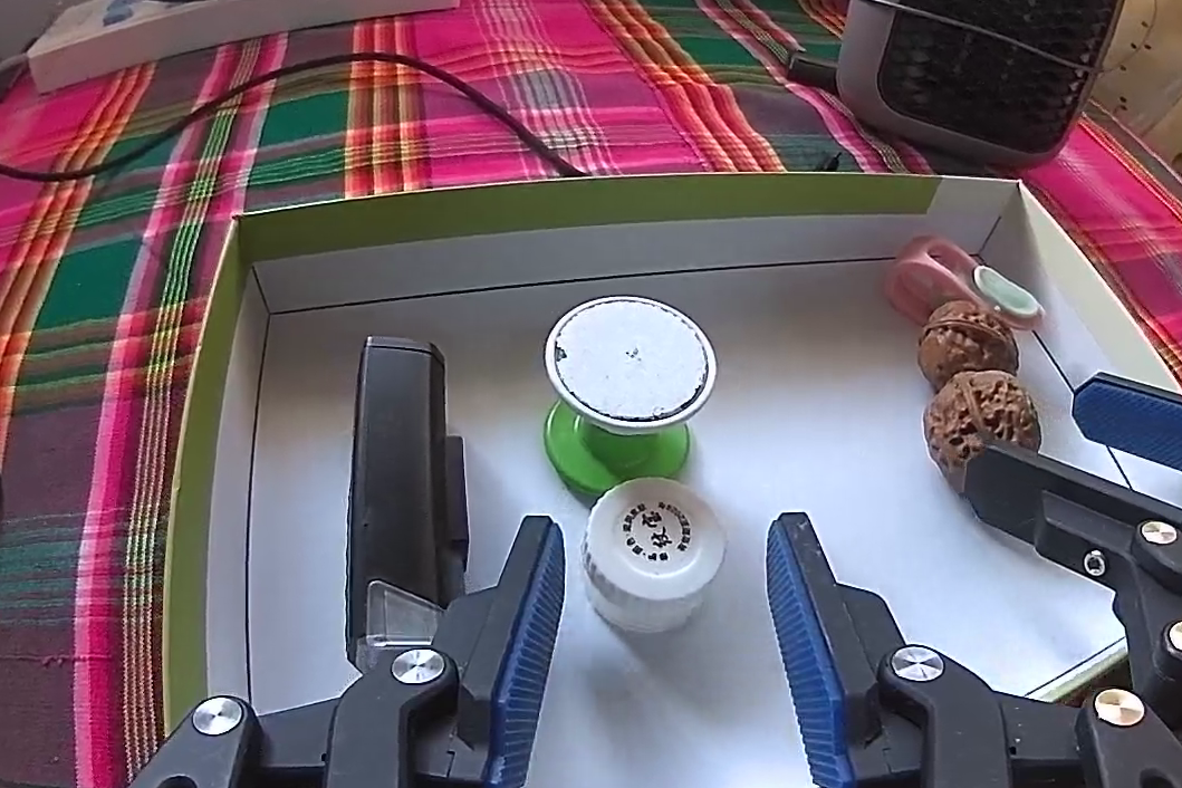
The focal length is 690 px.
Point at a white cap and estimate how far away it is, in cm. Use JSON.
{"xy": [653, 566], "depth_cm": 12.3}
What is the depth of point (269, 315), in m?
0.17
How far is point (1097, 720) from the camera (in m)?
0.06
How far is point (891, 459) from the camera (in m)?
0.17
